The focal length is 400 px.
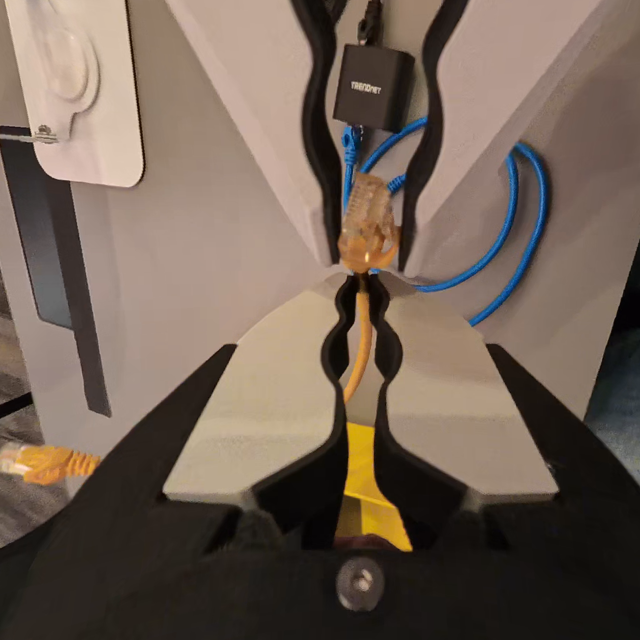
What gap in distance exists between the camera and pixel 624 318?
36.5 cm

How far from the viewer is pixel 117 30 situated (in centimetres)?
38.8

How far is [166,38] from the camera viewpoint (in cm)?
37.0

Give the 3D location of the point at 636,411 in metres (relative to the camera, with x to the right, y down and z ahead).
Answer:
(0.267, 0.075, 0.305)

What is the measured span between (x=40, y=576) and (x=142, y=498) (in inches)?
0.55

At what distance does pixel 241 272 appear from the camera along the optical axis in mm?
418

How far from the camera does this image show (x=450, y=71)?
0.058 m

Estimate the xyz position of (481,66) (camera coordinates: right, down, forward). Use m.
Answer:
(0.025, -0.039, 0.057)

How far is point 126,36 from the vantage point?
1.265 feet

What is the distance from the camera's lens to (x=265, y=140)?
0.240 ft

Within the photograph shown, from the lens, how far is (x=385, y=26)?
27.9 cm

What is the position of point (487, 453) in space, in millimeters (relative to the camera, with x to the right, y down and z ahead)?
(30, 23, 67)

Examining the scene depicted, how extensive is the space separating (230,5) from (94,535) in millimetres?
80

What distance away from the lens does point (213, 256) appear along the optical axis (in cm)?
42.8
